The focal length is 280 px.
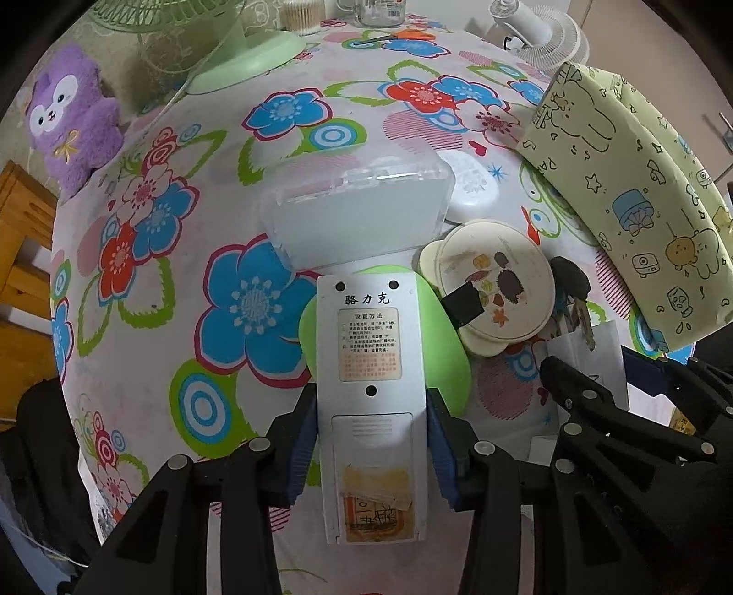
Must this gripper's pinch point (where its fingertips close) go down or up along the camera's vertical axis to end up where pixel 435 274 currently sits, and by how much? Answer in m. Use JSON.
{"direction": "up", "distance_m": 0.058}

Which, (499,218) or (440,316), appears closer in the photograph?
(440,316)

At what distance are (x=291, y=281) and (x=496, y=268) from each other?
0.114m

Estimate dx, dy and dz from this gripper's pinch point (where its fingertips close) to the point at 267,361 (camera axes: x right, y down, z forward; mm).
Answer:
(-53, -13, 9)

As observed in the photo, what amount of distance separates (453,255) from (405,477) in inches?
4.41

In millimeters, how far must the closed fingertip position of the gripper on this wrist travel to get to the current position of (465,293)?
70

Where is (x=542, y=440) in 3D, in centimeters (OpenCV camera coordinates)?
(9.8, 6.8, 12.6)

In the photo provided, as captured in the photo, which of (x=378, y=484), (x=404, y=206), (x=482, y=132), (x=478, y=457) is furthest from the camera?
(x=482, y=132)

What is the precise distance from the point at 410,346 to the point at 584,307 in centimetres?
10.7

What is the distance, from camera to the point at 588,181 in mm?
131

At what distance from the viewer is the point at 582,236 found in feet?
0.522

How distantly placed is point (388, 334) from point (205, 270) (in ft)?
0.405

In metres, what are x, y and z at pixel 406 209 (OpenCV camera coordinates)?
(0.017, -0.052, 0.124)

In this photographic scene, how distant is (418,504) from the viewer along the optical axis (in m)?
0.096

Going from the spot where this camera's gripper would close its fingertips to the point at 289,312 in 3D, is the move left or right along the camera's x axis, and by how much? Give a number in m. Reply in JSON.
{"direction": "left", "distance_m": 0.042}

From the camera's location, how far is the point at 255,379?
137 millimetres

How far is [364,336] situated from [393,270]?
0.047 meters

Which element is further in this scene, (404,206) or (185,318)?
(185,318)

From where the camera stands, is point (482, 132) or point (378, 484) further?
point (482, 132)

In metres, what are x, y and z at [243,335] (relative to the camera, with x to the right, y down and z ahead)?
(-0.068, 0.009, 0.143)

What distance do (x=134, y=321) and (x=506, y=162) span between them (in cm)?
29.7

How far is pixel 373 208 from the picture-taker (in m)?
0.118

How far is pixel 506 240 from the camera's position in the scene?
0.146m

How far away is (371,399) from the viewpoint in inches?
4.20

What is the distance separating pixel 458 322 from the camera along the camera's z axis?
5.38 inches

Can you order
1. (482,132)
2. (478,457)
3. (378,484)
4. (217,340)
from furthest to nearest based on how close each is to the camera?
(482,132), (217,340), (378,484), (478,457)

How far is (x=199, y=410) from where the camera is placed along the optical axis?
0.132m
